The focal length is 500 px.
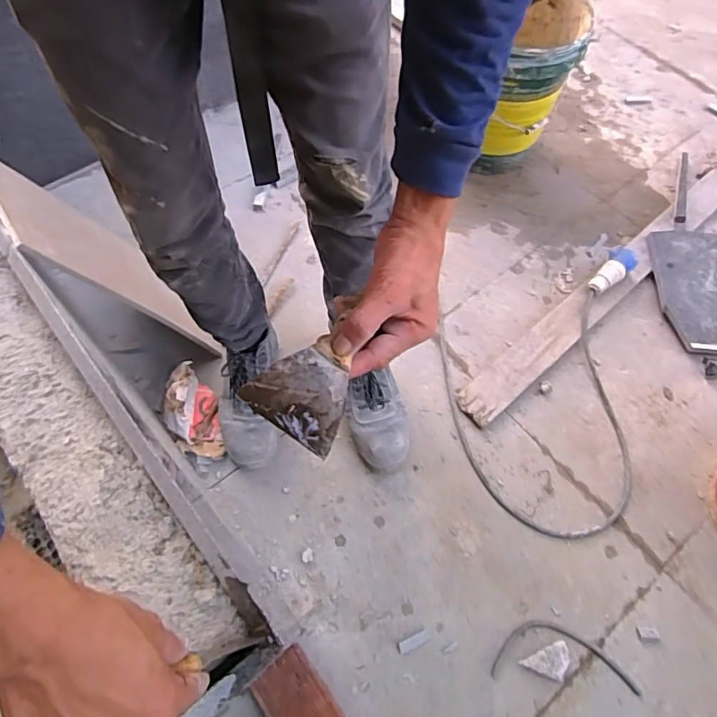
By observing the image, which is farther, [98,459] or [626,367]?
[626,367]

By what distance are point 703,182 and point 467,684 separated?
133.1cm

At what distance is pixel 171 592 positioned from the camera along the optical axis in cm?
48.8

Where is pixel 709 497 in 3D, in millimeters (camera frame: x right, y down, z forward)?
(650, 258, 928)

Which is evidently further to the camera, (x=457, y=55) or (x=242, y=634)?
(x=242, y=634)

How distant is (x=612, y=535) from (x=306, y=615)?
0.555 meters

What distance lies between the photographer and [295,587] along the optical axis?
2.752 feet

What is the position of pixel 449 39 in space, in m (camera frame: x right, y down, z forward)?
(0.060, -0.211, 0.332)

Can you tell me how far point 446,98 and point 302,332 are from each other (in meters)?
0.753

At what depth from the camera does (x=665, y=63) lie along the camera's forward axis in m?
1.576

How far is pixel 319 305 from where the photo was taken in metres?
1.083

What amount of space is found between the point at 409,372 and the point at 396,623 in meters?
0.460

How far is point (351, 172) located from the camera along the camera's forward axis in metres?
0.580

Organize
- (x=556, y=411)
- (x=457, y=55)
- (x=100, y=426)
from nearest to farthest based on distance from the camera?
(x=457, y=55) < (x=100, y=426) < (x=556, y=411)

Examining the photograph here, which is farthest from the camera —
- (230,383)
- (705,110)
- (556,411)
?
(705,110)

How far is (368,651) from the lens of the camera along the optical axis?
2.623 ft

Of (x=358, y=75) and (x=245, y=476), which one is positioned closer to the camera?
(x=358, y=75)

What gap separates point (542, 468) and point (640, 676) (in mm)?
348

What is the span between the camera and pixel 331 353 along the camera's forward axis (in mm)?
391

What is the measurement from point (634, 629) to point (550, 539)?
0.180 meters

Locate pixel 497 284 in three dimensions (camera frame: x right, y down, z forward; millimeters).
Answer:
(325, -172, 1175)

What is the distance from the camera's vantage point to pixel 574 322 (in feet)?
3.587

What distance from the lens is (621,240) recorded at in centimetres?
121.9
